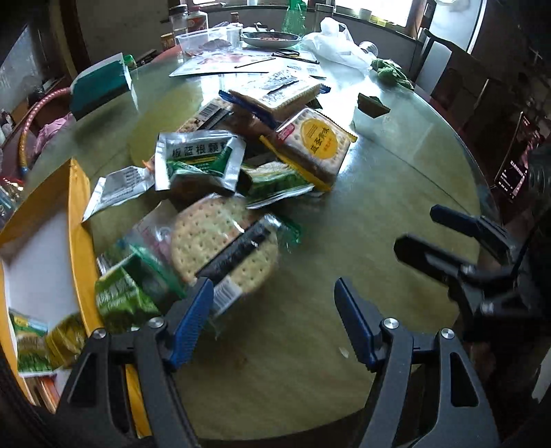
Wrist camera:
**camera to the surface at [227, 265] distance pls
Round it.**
about 13 centimeters

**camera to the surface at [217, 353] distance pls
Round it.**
about 15 centimeters

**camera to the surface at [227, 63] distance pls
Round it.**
about 34 centimeters

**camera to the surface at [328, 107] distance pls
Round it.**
about 30 centimeters

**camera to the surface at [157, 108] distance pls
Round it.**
about 27 centimeters

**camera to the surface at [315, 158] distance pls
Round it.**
about 18 centimeters

